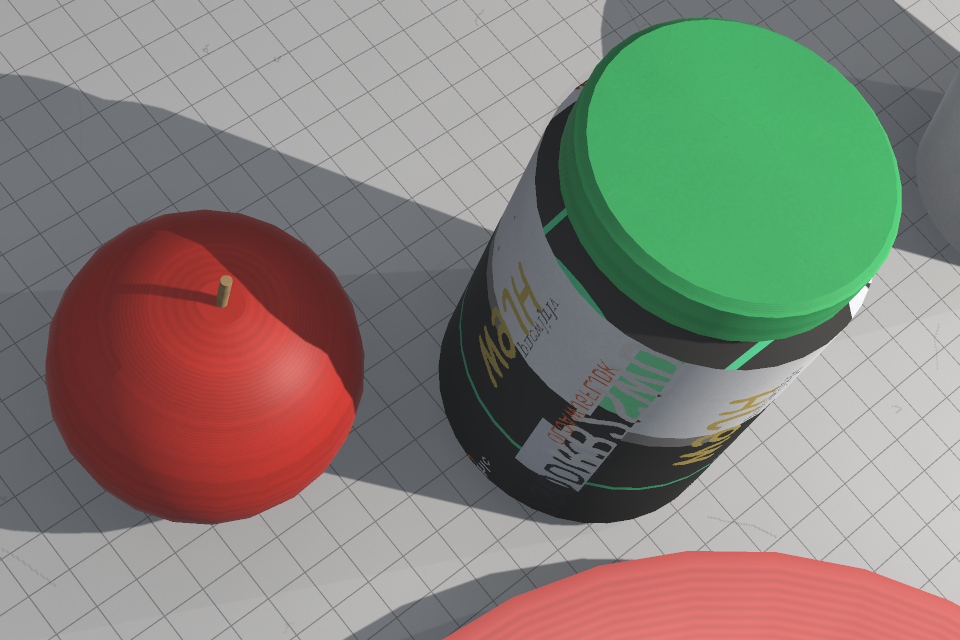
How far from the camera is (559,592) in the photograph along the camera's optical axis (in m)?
0.395

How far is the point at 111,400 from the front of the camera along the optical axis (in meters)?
0.354

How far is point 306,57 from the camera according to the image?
1.537ft

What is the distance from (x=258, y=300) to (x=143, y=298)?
2.4 centimetres

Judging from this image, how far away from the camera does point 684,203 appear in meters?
0.330

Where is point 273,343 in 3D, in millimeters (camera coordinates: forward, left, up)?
(358, 44, -5)

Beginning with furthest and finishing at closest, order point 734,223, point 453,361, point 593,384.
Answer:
point 453,361 → point 593,384 → point 734,223

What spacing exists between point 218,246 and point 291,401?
0.037 m

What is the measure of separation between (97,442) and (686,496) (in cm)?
15.6

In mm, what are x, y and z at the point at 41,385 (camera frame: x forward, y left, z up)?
(409, 106, -16)

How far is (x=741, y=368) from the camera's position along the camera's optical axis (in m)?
0.340

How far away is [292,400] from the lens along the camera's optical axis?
1.180 feet

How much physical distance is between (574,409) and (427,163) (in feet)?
0.383

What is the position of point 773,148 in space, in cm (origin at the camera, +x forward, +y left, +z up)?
(34.1, -5.9, 3.4)

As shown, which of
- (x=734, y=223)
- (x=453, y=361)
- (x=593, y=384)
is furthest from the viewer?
(x=453, y=361)

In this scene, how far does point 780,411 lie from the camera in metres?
0.455

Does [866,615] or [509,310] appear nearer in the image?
[509,310]

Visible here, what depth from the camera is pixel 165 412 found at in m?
0.352

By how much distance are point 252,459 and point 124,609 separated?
0.193 ft

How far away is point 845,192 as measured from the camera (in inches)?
13.39

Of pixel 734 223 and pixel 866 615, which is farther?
pixel 866 615

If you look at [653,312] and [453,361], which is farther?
[453,361]

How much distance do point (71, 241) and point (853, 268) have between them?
200mm
